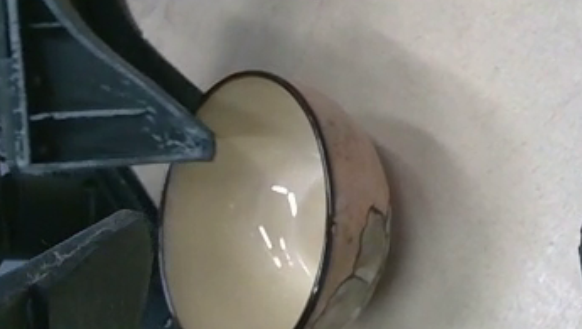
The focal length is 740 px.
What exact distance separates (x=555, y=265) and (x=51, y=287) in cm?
20.8

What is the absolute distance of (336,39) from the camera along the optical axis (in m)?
0.379

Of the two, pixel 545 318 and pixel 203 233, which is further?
pixel 203 233

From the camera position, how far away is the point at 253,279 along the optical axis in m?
0.363

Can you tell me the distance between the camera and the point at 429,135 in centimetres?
32.2

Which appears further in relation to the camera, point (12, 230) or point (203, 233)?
point (12, 230)

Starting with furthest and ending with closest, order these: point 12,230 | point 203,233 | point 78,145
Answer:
point 12,230
point 203,233
point 78,145

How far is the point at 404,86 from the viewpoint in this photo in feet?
1.109

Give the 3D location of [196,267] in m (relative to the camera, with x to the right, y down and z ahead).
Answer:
(-0.044, 0.049, 0.362)

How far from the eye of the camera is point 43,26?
0.317 meters

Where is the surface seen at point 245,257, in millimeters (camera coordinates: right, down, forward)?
(-21, 46, 371)

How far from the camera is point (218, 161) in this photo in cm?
36.7

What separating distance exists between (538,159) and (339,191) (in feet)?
0.258

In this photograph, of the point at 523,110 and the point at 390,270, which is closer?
the point at 523,110

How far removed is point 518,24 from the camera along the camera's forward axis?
290 millimetres

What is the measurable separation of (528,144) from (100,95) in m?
0.182

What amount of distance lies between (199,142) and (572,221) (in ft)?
0.532

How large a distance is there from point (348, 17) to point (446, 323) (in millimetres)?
162

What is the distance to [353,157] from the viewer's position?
0.947ft

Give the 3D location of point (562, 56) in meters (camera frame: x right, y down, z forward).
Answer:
(0.105, -0.042, 0.273)

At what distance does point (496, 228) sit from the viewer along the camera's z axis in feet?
0.949

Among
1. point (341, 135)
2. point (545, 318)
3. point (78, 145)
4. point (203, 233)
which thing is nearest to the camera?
point (545, 318)
